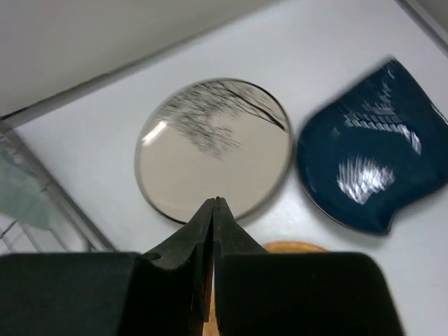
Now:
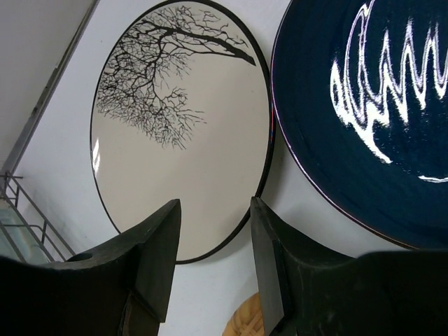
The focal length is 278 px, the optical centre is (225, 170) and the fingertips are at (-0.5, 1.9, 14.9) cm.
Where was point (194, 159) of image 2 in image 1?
[226, 168]
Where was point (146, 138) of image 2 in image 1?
[191, 146]
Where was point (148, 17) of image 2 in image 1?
[223, 82]
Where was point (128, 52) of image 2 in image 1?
[198, 92]
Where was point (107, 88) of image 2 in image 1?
[171, 106]
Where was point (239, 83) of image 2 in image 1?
[270, 137]
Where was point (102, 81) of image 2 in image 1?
[169, 100]
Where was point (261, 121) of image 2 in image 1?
[279, 159]
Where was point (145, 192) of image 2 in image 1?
[178, 177]
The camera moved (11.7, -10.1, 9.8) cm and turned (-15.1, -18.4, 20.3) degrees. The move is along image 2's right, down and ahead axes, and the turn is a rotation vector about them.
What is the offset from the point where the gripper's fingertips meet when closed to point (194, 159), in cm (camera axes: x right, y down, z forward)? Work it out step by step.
Same point in image 1: (226, 168)
Lens distortion: small
Corrected for the turn = (226, 168) rotated by (15.1, 18.4, -20.3) degrees = (304, 74)
Parallax in x = 304 - 194 = 110 px
Pixels from centre = 304 - 225 = 79 px
Depth = (focal length * move right - pixels from centre * move ahead) / parallax = (278 * 11.7 - 79 * 9.8) / 110 = (3252.6 - 774.2) / 110 = 2478.4 / 110 = 22.5 cm
Right of the camera = (x - centre x) * depth / focal length = (194 - 225) * 22.5 / 278 = -2.5 cm
Down from the camera = (y - centre y) * depth / focal length = (159 - 170) * 22.5 / 278 = -0.9 cm
Offset = (right, down, depth) - fingertips = (-2.5, -0.9, 22.5) - (-0.5, 1.9, 14.9) = (-2.0, -2.8, 7.6) cm
Between the fingers? no
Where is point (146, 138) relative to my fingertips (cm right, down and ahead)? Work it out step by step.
Same point in image 1: (191, 146)
Lens distortion: small
Corrected for the turn = (191, 146) rotated by (15.1, 18.4, -20.3) degrees = (260, 67)
Parallax in x = 260 - 146 = 114 px
Pixels from centre = 260 - 225 = 35 px
Depth = (focal length * move right - pixels from centre * move ahead) / parallax = (278 * 11.7 - 35 * 9.8) / 114 = (3252.6 - 343) / 114 = 2909.6 / 114 = 25.5 cm
Right of the camera = (x - centre x) * depth / focal length = (146 - 225) * 25.5 / 278 = -7.2 cm
Down from the camera = (y - centre y) * depth / focal length = (138 - 170) * 25.5 / 278 = -2.9 cm
Offset = (right, down, depth) - fingertips = (-7.2, -2.9, 25.5) - (-0.5, 1.9, 14.9) = (-6.7, -4.8, 10.6) cm
Between the fingers? no
